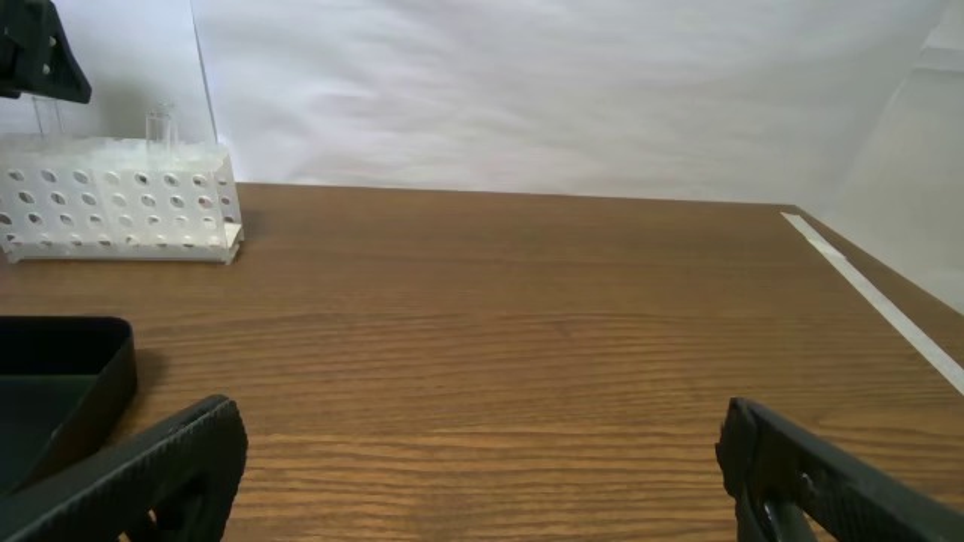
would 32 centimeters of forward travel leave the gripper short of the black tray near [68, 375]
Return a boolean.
False
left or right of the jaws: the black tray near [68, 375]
Left
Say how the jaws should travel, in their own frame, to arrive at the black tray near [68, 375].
Left by 27.0 centimeters, down by 13.4 centimeters, forward by 17.0 centimeters
